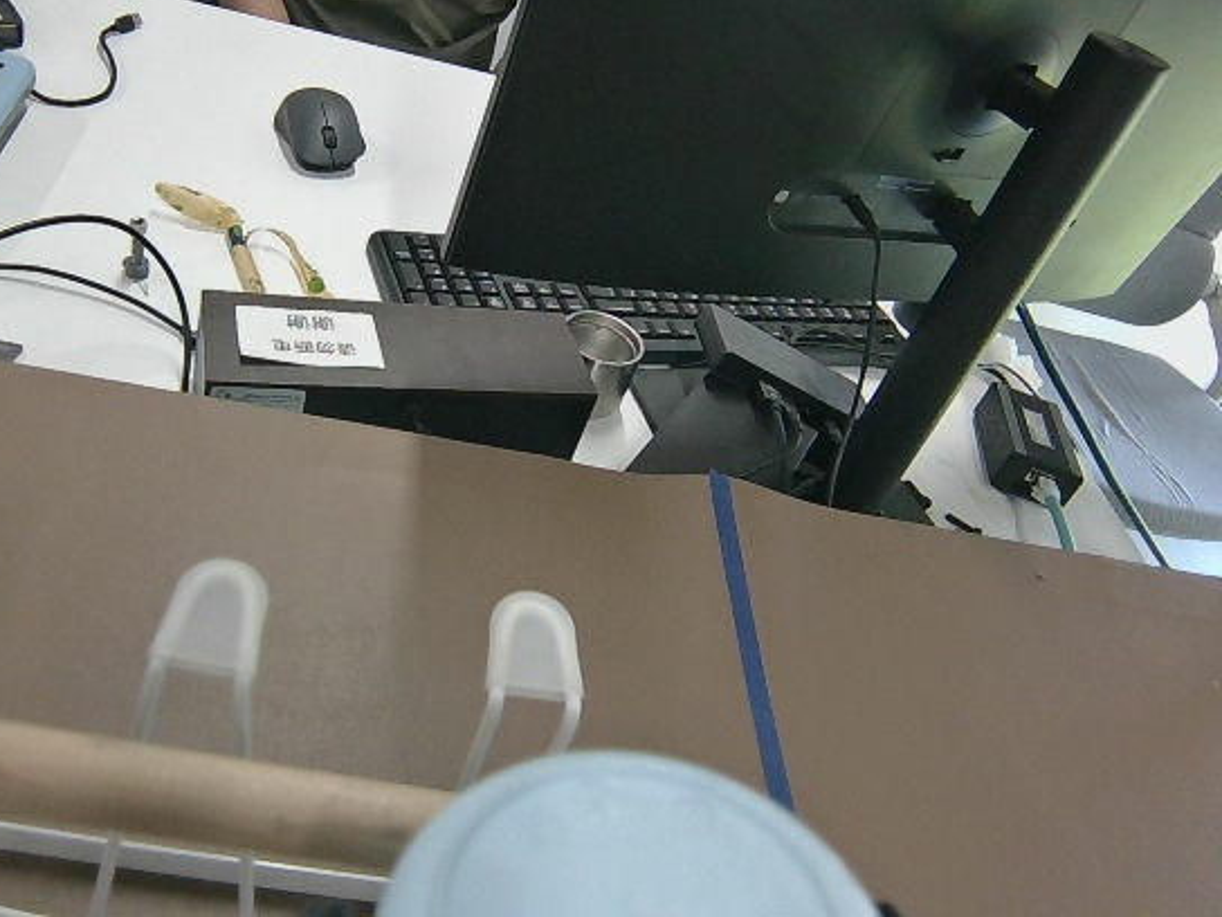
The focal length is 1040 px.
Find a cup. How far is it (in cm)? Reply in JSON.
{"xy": [609, 344], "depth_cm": 71.1}
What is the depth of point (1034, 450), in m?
0.75
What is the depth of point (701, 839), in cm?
14.0
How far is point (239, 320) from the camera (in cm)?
58.4
